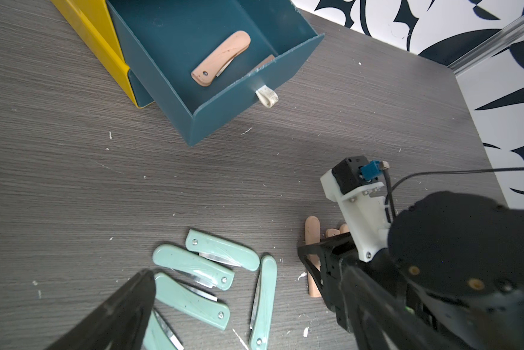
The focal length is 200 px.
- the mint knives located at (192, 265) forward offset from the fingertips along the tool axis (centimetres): 9.8
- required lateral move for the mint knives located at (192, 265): left
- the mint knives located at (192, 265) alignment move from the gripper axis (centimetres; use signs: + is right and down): -6.1, 11.2
